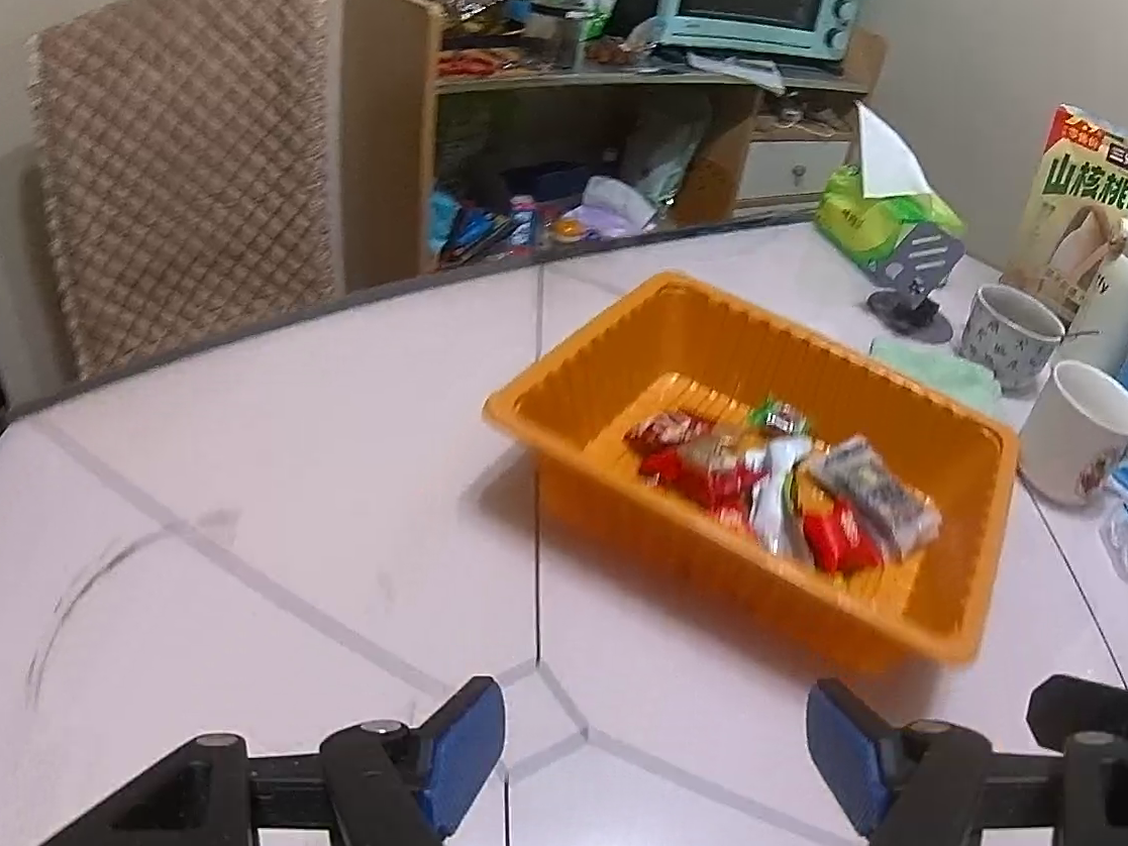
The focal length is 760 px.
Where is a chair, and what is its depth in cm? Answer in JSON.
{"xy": [182, 164], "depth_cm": 81.7}
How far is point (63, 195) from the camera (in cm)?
71.5
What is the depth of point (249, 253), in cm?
96.5
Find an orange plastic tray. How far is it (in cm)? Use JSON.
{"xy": [566, 381], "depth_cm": 43.0}
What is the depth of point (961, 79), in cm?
112.7
